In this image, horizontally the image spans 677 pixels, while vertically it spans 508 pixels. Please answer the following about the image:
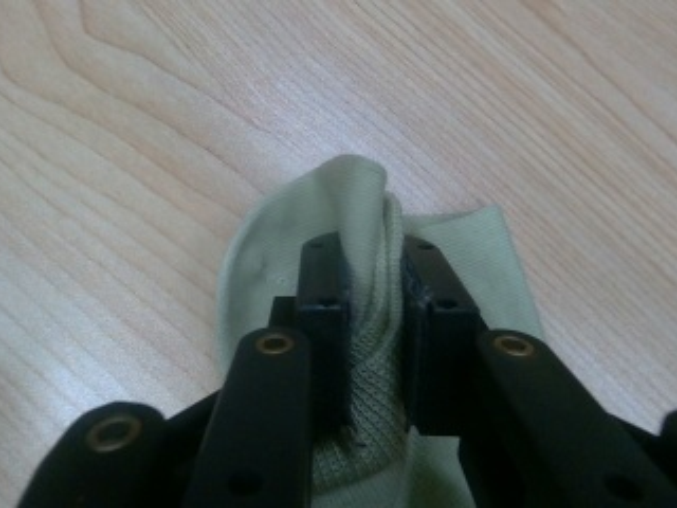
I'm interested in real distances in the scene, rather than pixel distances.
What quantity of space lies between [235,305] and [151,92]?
0.223 feet

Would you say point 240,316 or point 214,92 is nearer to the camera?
point 240,316

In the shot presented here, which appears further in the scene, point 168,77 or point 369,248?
point 168,77

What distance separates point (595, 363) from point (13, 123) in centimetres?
16.2

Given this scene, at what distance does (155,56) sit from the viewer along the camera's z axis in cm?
12.7

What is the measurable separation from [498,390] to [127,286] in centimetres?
8.7

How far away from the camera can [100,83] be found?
123 mm

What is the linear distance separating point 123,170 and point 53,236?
24 mm

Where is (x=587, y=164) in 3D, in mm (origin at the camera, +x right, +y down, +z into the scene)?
(70, -25, 131)

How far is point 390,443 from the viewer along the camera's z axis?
0.082 meters

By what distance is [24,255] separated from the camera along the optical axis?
109 mm

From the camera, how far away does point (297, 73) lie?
13.0cm

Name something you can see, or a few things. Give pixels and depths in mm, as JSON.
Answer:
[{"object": "pale green sock", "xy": [371, 255], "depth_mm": 92}]

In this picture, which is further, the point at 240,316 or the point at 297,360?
the point at 240,316

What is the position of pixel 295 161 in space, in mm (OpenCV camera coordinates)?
(-12, -24, 122)

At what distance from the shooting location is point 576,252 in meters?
0.123

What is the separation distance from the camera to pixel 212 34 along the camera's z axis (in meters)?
0.131

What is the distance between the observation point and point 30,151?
0.381ft
